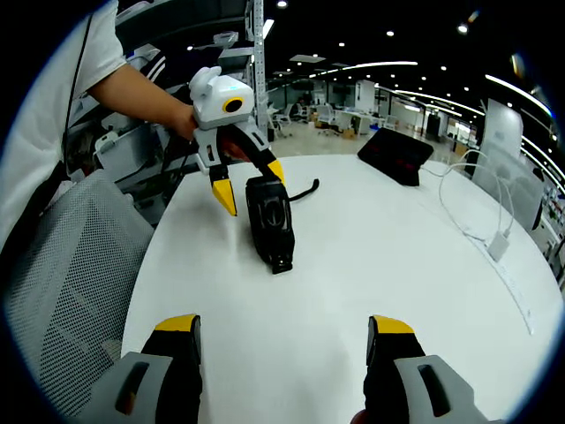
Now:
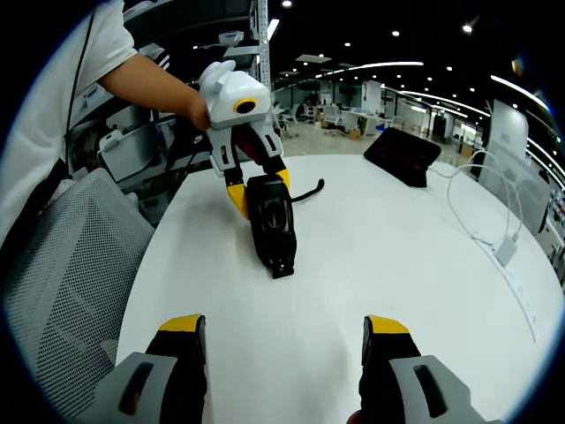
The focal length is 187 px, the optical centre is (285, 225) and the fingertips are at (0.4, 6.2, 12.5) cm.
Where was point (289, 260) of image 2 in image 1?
[288, 256]
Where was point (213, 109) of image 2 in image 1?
[202, 110]
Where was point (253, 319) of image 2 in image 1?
[255, 314]
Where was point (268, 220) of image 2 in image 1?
[268, 218]
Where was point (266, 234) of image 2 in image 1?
[265, 231]
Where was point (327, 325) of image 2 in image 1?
[325, 324]
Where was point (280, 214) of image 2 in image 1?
[279, 212]
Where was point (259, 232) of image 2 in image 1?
[258, 230]
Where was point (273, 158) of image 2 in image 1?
[262, 154]
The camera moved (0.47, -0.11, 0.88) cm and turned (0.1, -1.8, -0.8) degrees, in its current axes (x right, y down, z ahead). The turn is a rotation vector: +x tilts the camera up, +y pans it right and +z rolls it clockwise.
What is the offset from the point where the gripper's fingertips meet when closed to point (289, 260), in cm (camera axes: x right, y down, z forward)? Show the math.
In image 1: (288, 256)
Lens distortion: small
With the camera's turn undone = (288, 256) rotated by (-0.1, 1.8, 0.8) degrees = (293, 256)
Parallax in x = 293 - 289 = 4 px, too small to triangulate
Depth ~ 20.0 cm
Right of the camera = (x - centre x) * depth / focal length = (289 - 285) * 20.0 / 187 = 0.4 cm
Down from the camera = (y - centre y) * depth / focal length = (260 - 225) * 20.0 / 187 = 3.7 cm
From the fingertips = (right, down, depth) - fingertips = (0.4, 3.7, 20.0) - (0.4, 6.2, 12.5) = (0.0, -2.5, 7.5) cm
Would the fingertips close on that exact spot? no
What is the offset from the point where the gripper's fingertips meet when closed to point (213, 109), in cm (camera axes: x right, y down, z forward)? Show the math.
In image 1: (202, 110)
Lens distortion: too large to triangulate
Depth ~ 17.5 cm
Right of the camera ~ -8.4 cm
Down from the camera ~ -13.4 cm
From the fingertips = (right, down, depth) - fingertips = (-8.4, -13.4, 17.5) - (0.4, 6.2, 12.5) = (-8.8, -19.6, 5.0) cm
Would the fingertips close on that exact spot? no
